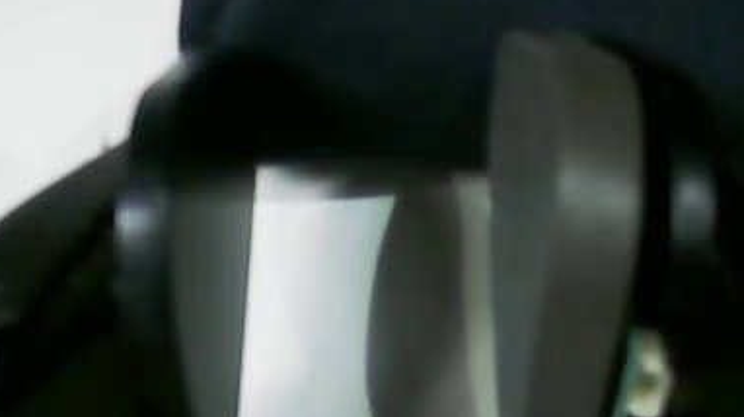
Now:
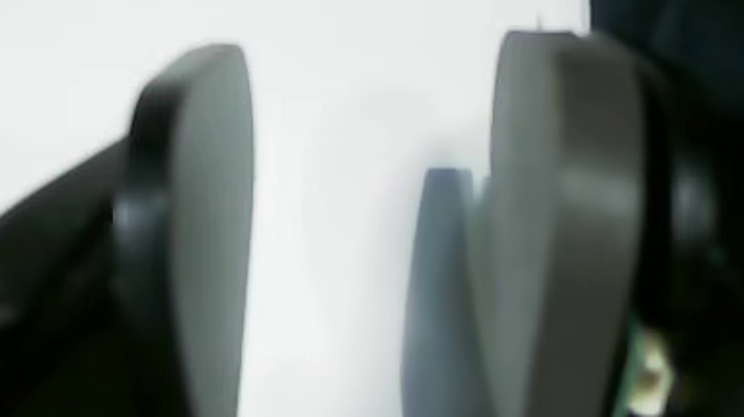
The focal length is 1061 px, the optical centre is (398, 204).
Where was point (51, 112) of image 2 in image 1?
out of view
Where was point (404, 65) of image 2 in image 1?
out of view
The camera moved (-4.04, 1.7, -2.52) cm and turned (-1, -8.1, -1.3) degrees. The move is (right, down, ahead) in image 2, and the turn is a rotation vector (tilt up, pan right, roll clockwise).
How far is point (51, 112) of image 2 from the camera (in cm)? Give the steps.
Same point in image 1: out of view, so can't triangulate
Depth by eye ≈ 15.8 cm
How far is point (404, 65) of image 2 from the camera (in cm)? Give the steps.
Same point in image 1: out of view, so can't triangulate
Depth by eye ≈ 16.6 cm
